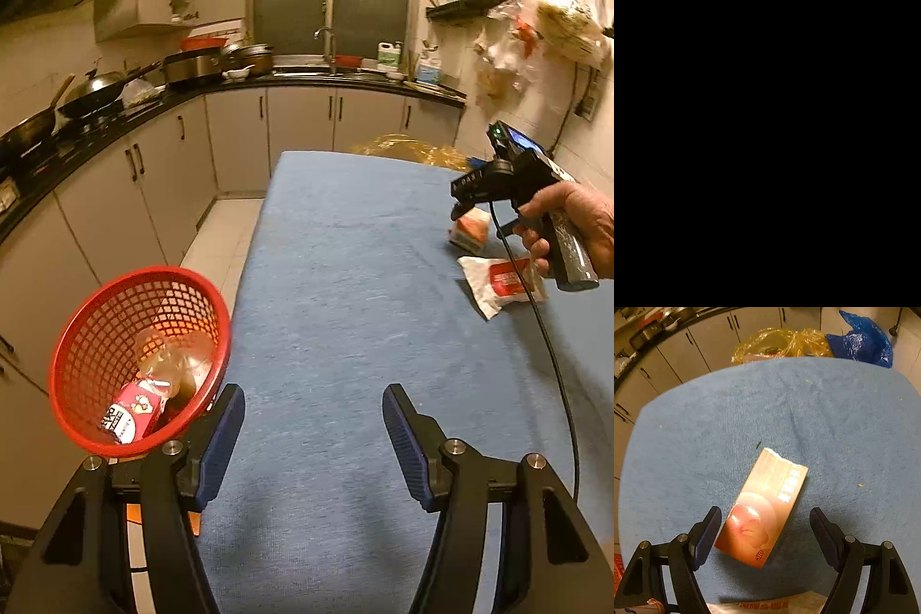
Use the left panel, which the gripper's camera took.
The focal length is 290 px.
the surface at <443, 116> vs the white-and-red packet at <502, 283> depth delta:
38 inches
the pink carton at <134, 411> vs the surface at <79, 237> closest:
the pink carton at <134, 411>
closer: the surface at <308, 242> or the surface at <147, 388>:
the surface at <147, 388>
the pink carton at <134, 411> to the surface at <308, 242> straight line:
11 inches
the blue-covered table at <339, 283> depth estimate:
11 inches
depth at the surface at <521, 216>:
9 inches
